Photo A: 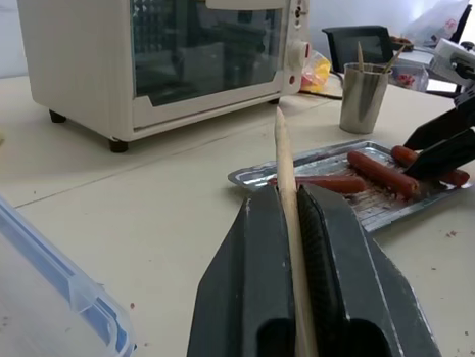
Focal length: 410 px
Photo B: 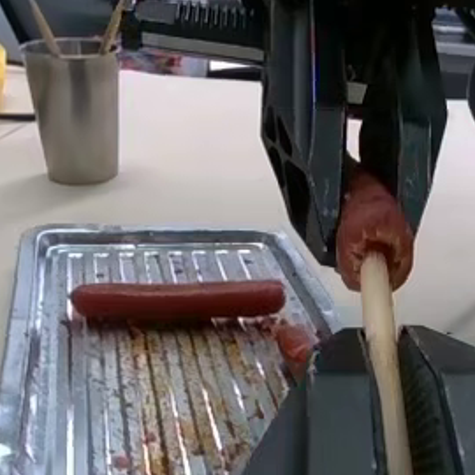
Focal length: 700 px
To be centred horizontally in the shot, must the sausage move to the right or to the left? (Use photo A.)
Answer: left
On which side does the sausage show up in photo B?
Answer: left
